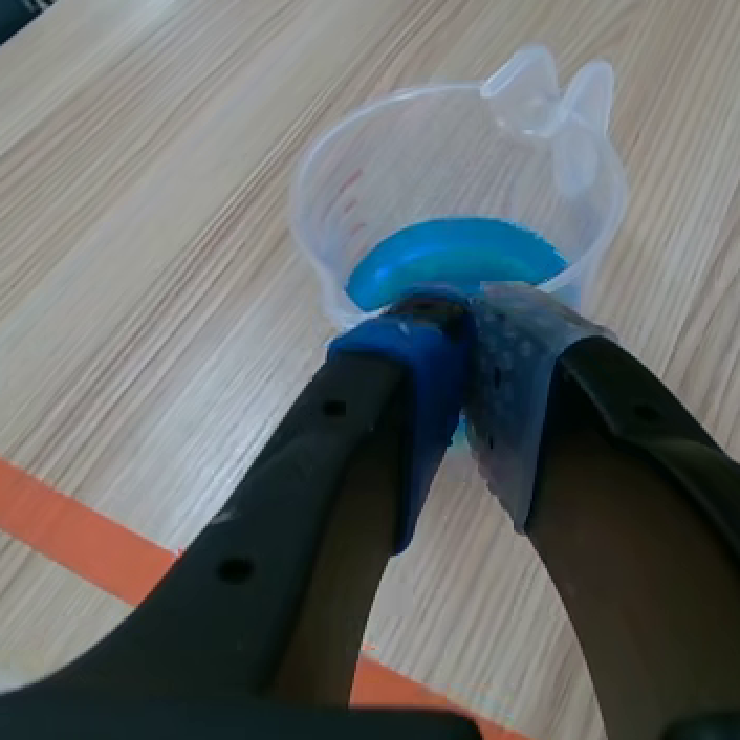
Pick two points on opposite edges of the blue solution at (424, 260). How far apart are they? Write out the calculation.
True span ≈ 6.9 cm
Edge pixels: (352, 272), (549, 241)
Span in the image = √((549 - 352)² + (272 - 241)²) = 199 px
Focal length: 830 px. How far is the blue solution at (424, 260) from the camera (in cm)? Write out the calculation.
Depth = focal length × true span / span in the image = 830 × 6.9 / 199 = 28.8 cm
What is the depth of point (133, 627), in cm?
6.0
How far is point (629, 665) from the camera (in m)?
0.09
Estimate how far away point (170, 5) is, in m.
0.47
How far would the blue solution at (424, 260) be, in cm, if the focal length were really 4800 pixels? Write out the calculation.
Depth = focal length × true span / span in the image = 4800 × 6.9 / 199 = 166.4 cm
